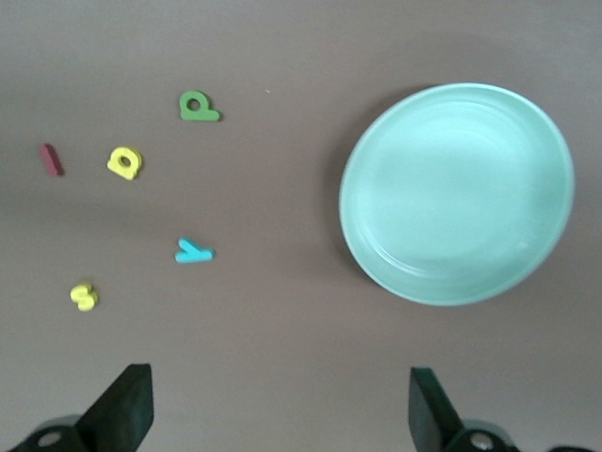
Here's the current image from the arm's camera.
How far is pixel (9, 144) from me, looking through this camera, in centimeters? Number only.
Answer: 38.9
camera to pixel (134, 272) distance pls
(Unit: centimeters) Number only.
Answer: 43.1
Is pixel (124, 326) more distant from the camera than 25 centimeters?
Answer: Yes
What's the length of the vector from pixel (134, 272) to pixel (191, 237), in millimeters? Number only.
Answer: 70
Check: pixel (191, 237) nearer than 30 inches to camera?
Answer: Yes
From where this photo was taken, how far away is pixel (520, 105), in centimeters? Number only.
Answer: 34.3
